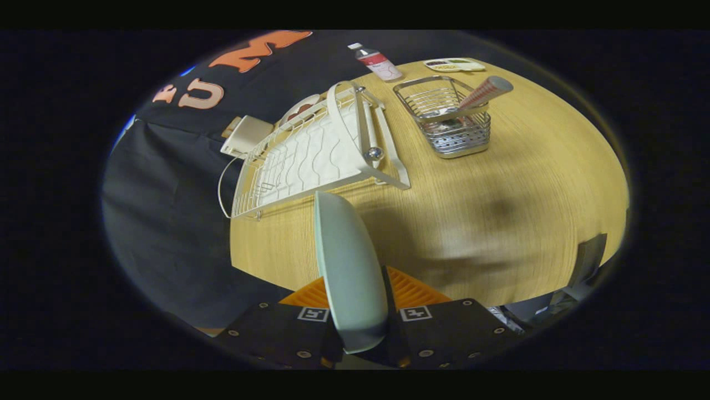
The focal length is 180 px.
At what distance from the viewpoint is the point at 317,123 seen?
15.94 inches

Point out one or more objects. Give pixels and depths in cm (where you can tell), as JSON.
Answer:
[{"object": "pale green plate", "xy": [346, 266]}, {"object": "white wire dish rack", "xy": [310, 155]}, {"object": "flat white tray", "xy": [455, 65]}, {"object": "white block", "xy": [244, 136], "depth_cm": 51.6}, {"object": "small bottle", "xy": [380, 62]}, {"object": "patterned handle", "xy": [480, 94]}]

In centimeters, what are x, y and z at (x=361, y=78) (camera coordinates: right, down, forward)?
(0.3, -38.6, 36.1)

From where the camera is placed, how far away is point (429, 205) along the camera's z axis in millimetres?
225

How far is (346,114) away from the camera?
1.129ft

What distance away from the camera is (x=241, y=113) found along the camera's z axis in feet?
2.035

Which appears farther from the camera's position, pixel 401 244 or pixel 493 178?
pixel 401 244

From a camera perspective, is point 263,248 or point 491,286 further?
point 263,248

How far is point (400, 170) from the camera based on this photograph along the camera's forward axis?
252mm

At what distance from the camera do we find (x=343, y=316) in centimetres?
7.2

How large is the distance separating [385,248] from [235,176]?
1.153 metres

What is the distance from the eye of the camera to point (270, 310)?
7.0cm

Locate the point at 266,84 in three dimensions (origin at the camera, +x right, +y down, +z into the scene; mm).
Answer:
(-378, -563, 489)

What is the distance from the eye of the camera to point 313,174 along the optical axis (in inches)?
14.21

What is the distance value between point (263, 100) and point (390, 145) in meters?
0.703

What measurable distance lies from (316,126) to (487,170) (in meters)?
0.390

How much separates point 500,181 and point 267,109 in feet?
2.894

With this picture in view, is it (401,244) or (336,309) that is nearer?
(336,309)
